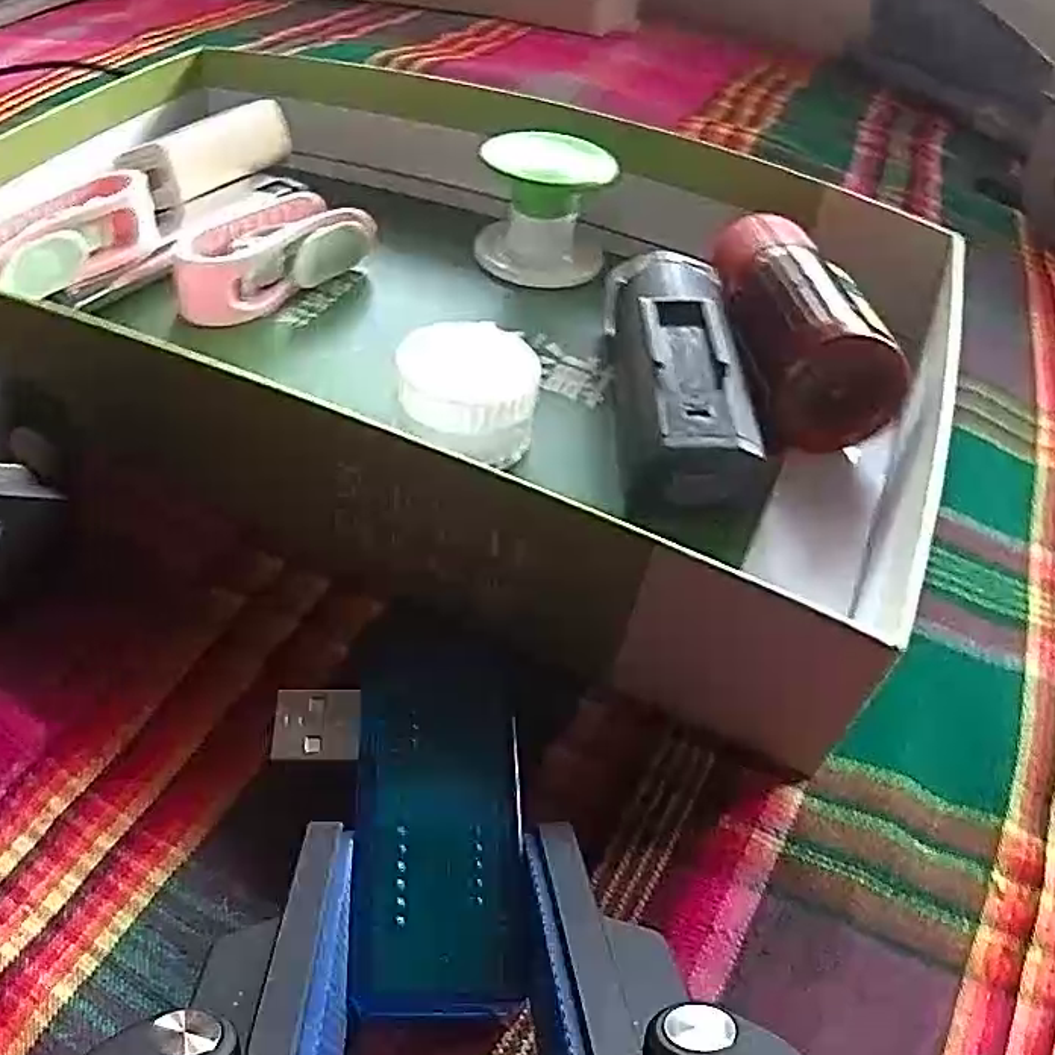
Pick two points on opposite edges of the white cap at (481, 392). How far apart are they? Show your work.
Actual span ≈ 2.6 cm
Opposite edges: (400, 379), (536, 401)
Span in pixels = √((536 - 400)² + (401 - 379)²) = 138 px
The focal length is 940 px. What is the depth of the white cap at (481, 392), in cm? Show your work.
Depth = focal length · actual span / span in pixels = 940 · 2.6 / 138 = 17.7 cm
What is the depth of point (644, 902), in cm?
12.9
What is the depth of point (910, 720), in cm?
14.9
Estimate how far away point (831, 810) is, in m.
0.138
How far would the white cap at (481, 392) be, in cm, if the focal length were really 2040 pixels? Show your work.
Depth = focal length · actual span / span in pixels = 2040 · 2.6 / 138 = 38.4 cm
